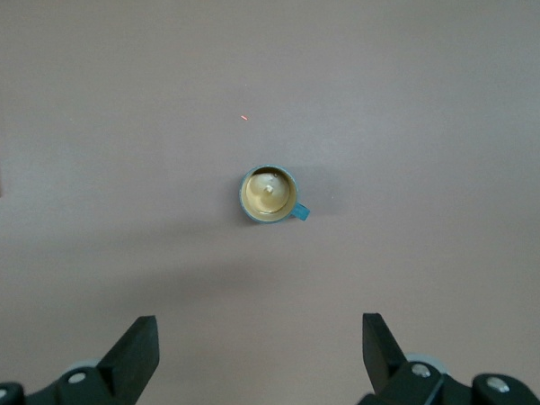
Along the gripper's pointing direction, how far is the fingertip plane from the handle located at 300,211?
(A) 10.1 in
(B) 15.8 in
B

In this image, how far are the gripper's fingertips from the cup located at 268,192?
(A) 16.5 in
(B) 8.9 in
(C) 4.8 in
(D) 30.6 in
A

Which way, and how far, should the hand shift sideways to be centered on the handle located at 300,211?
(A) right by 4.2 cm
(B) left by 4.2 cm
A

